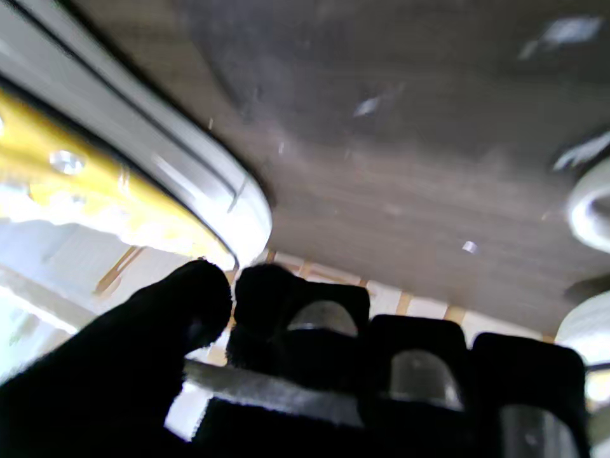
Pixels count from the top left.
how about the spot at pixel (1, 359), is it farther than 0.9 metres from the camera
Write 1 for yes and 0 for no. 0
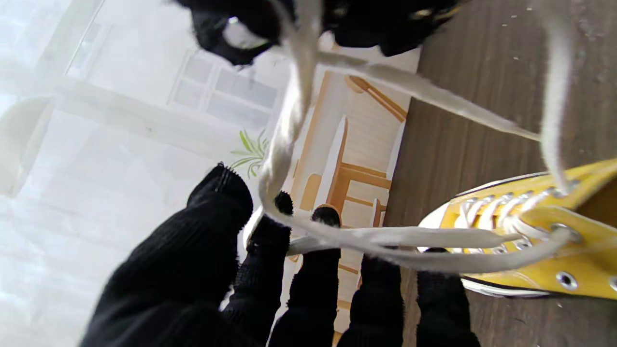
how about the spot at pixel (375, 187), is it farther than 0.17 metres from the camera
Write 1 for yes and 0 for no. 1
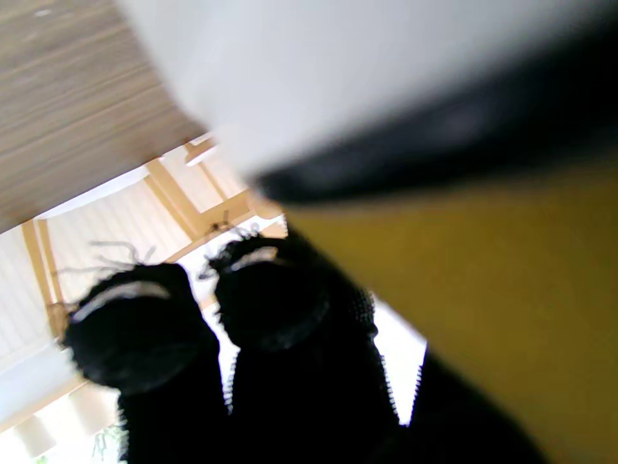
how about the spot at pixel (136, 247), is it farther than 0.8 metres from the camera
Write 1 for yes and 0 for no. 0
